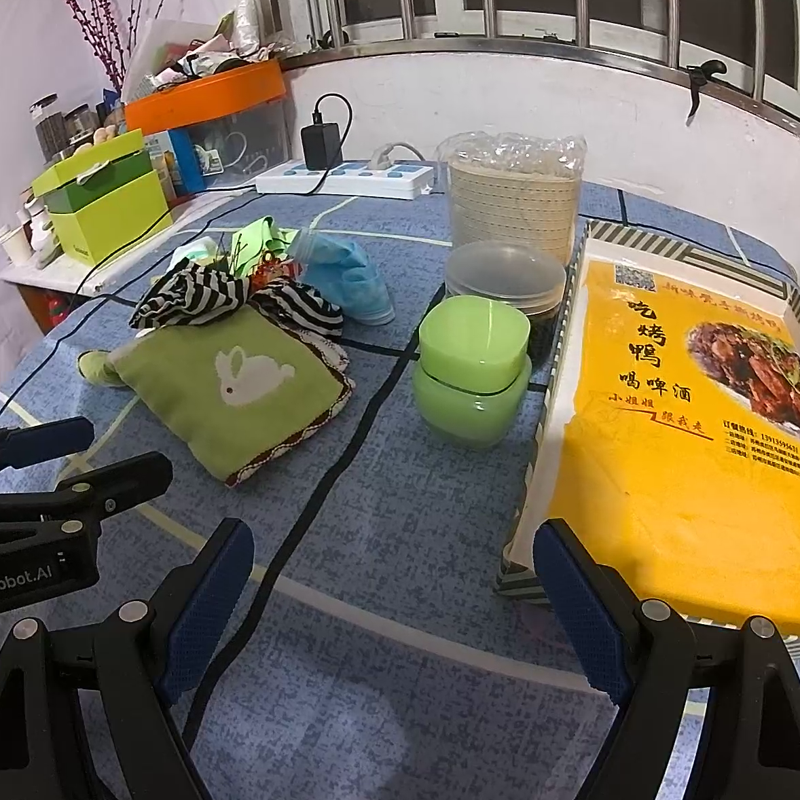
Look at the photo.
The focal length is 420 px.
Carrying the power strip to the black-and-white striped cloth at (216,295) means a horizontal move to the left in the frame.
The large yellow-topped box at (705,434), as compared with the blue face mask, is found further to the right in the image.
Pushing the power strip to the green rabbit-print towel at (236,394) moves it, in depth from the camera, closer
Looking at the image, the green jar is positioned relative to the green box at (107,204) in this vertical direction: down.
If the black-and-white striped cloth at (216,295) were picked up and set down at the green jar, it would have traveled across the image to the right.
